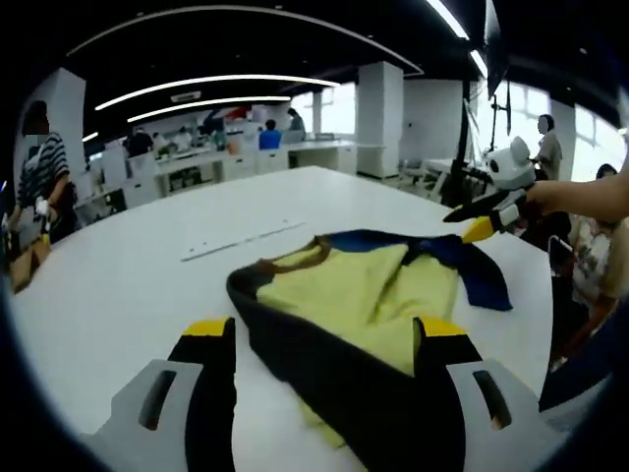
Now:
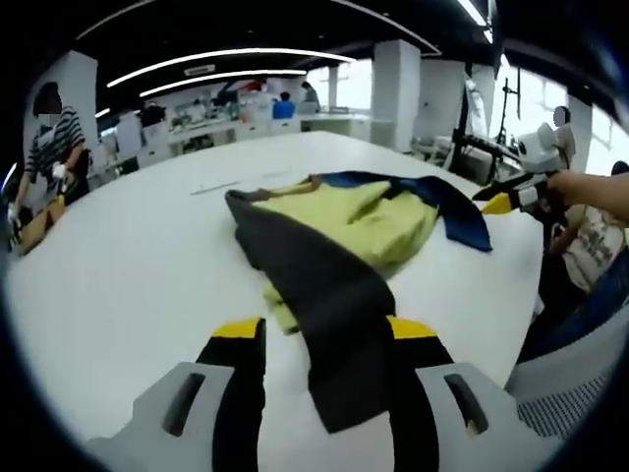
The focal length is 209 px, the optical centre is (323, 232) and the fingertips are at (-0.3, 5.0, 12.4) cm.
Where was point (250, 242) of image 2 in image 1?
[266, 351]
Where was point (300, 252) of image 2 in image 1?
[331, 373]
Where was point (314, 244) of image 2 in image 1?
[342, 357]
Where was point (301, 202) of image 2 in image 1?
[312, 282]
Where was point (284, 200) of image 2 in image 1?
[292, 277]
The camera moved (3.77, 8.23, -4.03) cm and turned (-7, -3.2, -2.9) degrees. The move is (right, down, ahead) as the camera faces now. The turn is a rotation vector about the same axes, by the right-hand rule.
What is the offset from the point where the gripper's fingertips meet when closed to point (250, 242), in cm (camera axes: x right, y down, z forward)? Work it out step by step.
In image 1: (266, 351)
Lens distortion: too large to triangulate
Depth by eye ≈ 22.6 cm
Right of the camera ≈ -8.3 cm
Down from the camera ≈ 1.2 cm
From the fingertips = (right, down, depth) - fingertips = (-8.3, 1.2, 22.6) - (-0.3, 5.0, 12.4) = (-8.0, -3.8, 10.2) cm
Would the fingertips close on that exact spot? no
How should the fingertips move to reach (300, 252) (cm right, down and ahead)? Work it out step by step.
In image 1: (331, 373)
Lens distortion: too large to triangulate
Depth by eye ≈ 19.9 cm
Right of the camera = (x - centre x) * depth / focal length = (300 - 323) * 19.9 / 209 = -2.2 cm
Down from the camera = (y - centre y) * depth / focal length = (252 - 232) * 19.9 / 209 = 1.9 cm
From the fingertips = (right, down, depth) - fingertips = (-2.2, 1.9, 19.9) - (-0.3, 5.0, 12.4) = (-1.9, -3.1, 7.5) cm
Would the fingertips close on that exact spot? no
